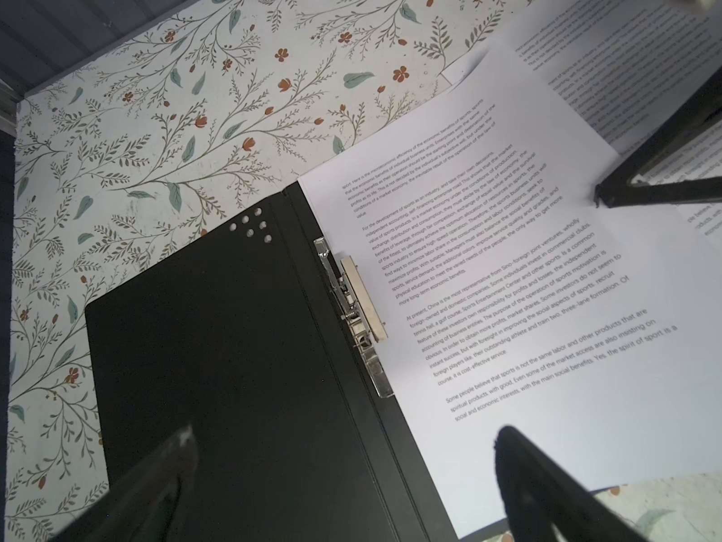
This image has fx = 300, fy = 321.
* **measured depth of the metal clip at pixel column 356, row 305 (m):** 0.25
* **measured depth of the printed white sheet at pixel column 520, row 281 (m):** 0.24
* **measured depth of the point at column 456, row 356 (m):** 0.24
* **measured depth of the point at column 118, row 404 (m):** 0.28
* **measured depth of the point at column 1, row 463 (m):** 0.30
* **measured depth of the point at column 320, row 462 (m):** 0.24
